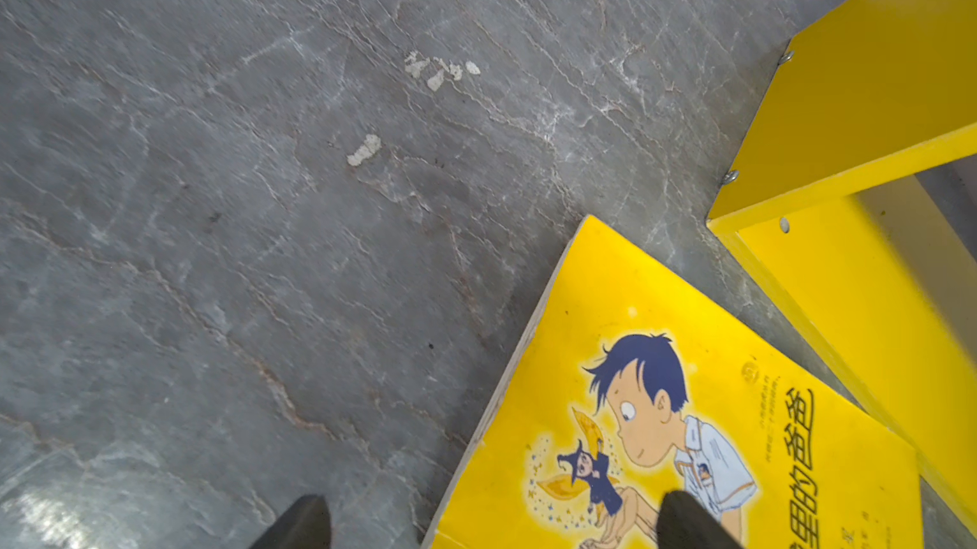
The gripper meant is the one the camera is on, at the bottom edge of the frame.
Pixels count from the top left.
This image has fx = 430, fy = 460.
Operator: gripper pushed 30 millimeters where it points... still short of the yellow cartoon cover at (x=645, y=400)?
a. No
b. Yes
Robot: b
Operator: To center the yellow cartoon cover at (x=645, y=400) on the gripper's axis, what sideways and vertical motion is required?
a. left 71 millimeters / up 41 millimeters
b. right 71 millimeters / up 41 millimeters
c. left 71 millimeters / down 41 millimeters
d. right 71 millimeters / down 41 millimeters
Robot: d
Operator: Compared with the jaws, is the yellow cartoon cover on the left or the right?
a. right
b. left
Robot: a
